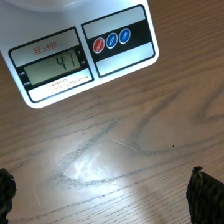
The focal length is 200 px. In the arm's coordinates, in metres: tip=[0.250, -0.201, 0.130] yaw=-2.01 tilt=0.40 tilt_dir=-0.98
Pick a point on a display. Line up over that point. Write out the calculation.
Display: pixel (58, 64)
Where the gripper would land: (76, 128)
Gap right in the image ≈ -0.018 m
Gap up in the image ≈ 0.068 m
Image right, in the arm's axes = (cos(yaw), sin(yaw)) = (cos(-2.01), sin(-2.01)) = (-0.425, -0.905)
Image up, in the arm's axes = (-sin(yaw), cos(yaw)) = (0.905, -0.425)
Move = gap right · image right + gap up · image up = -0.018 · (-0.425, -0.905) + 0.068 · (0.905, -0.425) = (0.069, -0.013) m
New position = tip + move = (0.250, -0.201) + (0.069, -0.013) = (0.319, -0.214) m
Distance to move = √(0.069² + (-0.013)²) = 0.070 m
Lined up before moving (within 0.02 m)? 0.070 ≥ 0.02, so no
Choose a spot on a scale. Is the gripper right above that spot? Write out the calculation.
Scale: pixel (120, 43)
Where the gripper would land: (76, 128)
Gap right in the image ≈ 0.043 m
Gap up in the image ≈ 0.091 m
Image right, in the arm's axes = (cos(yaw), sin(yaw)) = (cos(-2.01), sin(-2.01)) = (-0.425, -0.905)
Image up, in the arm's axes = (-sin(yaw), cos(yaw)) = (0.905, -0.425)
Move = gap right · image right + gap up · image up = 0.043 · (-0.425, -0.905) + 0.091 · (0.905, -0.425) = (0.064, -0.078) m
New position = tip + move = (0.250, -0.201) + (0.064, -0.078) = (0.314, -0.279) m
Distance to move = √(0.064² + (-0.078)²) = 0.101 m
Lined up (within 0.02 m)? 0.101 ≥ 0.02, so no
